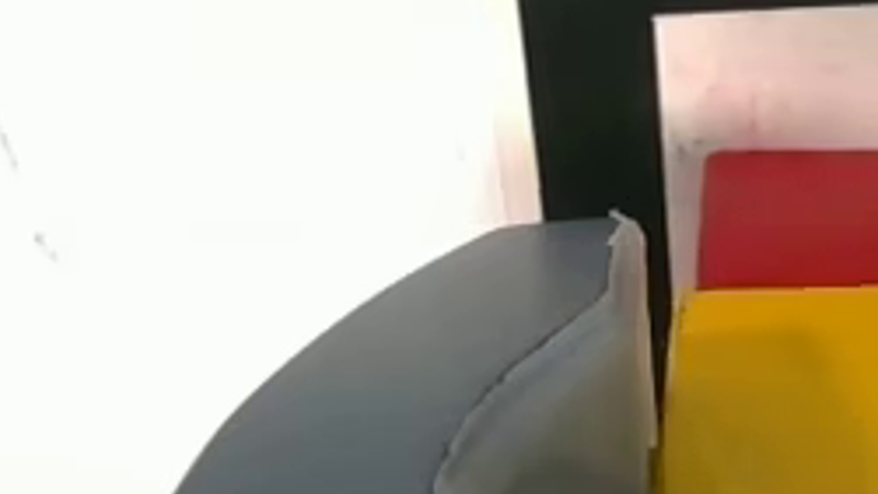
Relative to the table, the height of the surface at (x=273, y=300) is 0.0 cm.
